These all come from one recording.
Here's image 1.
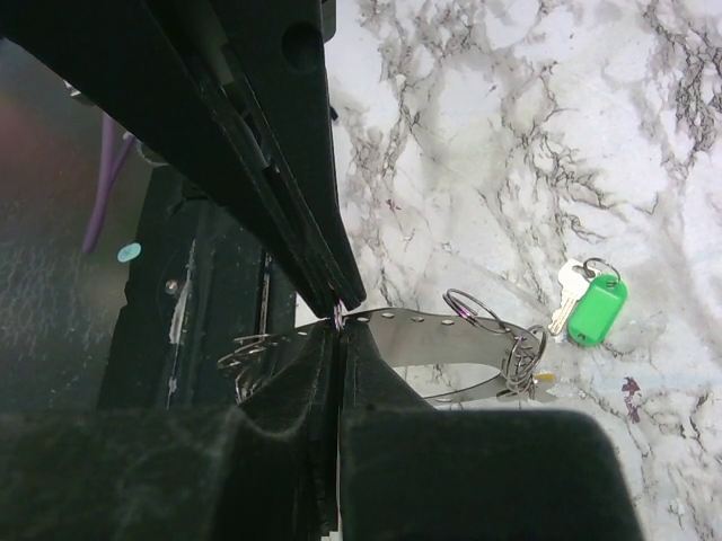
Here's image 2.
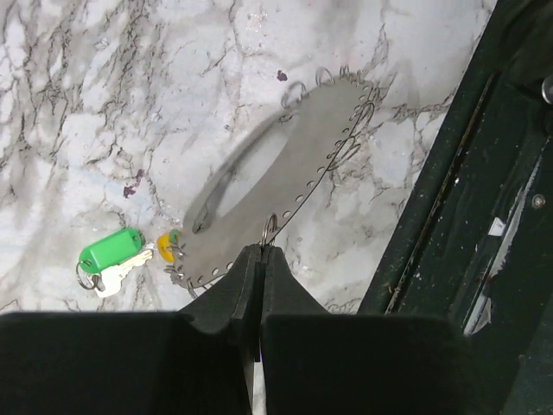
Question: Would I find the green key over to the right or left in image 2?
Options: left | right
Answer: left

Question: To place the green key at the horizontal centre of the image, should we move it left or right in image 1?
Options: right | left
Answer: left

